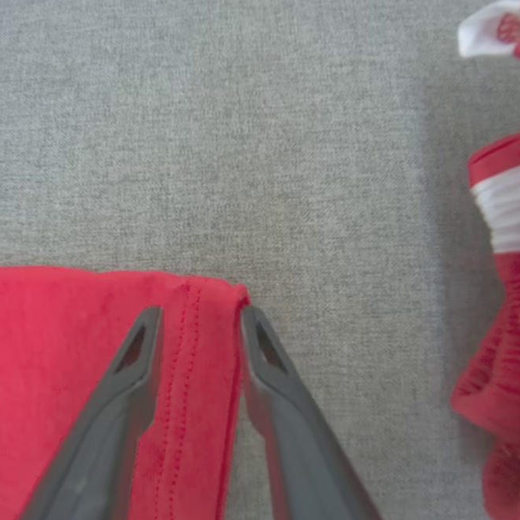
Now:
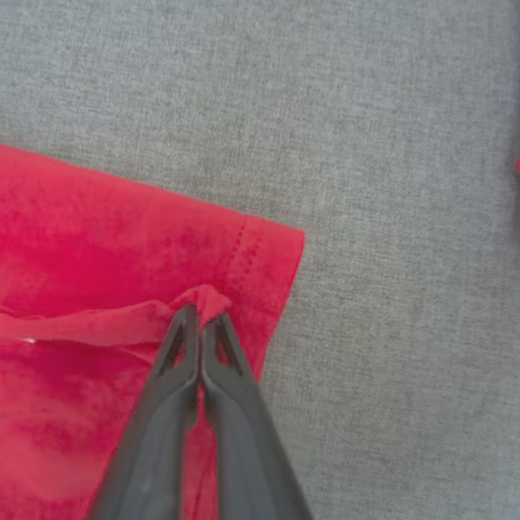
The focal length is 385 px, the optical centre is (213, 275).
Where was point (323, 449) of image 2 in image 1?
out of view
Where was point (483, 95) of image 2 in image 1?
[403, 309]
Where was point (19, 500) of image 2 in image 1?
out of view
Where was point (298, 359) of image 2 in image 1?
out of view
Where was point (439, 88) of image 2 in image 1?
[351, 313]
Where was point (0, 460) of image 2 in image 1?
out of view
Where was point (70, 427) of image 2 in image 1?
out of view
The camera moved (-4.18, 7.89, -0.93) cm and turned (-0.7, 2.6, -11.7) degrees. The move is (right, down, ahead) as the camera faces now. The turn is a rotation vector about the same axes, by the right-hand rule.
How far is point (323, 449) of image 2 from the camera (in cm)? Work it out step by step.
In image 1: out of view, so can't triangulate
Depth ~ 11.9 cm
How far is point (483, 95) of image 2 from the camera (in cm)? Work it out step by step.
In image 1: (403, 309)
Lens distortion: too large to triangulate
Depth ~ 12.4 cm
